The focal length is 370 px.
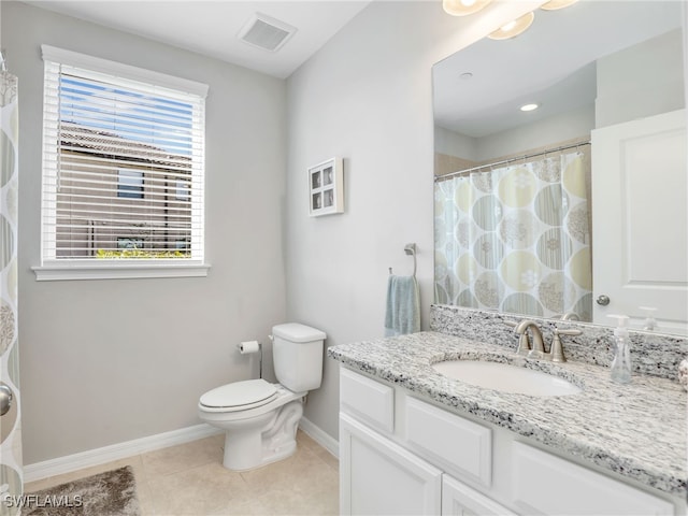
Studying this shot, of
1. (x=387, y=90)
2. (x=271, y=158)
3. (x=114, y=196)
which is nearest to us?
(x=387, y=90)

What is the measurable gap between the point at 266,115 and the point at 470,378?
91.4 inches

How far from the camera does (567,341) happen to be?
1.18 m

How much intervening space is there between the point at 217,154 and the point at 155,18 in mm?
813

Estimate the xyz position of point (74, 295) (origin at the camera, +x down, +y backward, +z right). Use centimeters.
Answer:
(21, -210, -154)

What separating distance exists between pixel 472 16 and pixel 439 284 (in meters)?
1.12

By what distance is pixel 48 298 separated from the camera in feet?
6.66

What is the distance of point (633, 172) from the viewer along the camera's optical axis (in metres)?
1.05

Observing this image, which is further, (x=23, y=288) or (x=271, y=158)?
(x=271, y=158)

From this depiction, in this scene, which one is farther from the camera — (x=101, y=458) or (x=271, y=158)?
(x=271, y=158)

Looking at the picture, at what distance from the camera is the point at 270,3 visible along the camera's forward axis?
1984 mm

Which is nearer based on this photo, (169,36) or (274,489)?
(274,489)

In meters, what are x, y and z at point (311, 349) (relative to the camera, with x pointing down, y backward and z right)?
(0.57, -2.28, -0.20)

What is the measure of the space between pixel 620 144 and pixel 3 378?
2.30m

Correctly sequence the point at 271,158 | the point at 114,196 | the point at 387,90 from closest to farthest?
the point at 387,90, the point at 114,196, the point at 271,158

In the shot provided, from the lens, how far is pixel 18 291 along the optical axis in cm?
196

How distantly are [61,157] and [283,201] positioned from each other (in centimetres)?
135

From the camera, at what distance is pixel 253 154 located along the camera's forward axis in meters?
2.67

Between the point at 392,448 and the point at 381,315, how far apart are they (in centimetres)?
86

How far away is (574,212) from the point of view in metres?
1.20

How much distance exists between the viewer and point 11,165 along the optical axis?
1481 mm

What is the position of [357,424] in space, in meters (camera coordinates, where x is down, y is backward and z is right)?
(0.58, -1.28, 0.05)

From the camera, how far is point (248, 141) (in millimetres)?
2656
